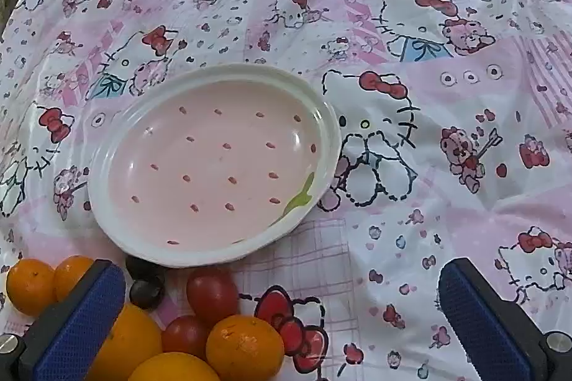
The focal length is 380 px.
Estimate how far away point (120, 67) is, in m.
0.399
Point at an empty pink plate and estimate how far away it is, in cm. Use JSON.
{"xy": [123, 219], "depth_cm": 26.4}
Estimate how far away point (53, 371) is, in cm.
6.3
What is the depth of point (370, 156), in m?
0.278
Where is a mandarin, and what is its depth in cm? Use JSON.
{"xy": [245, 350], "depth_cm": 18.1}
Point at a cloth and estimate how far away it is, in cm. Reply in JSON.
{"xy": [515, 114], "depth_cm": 27.2}
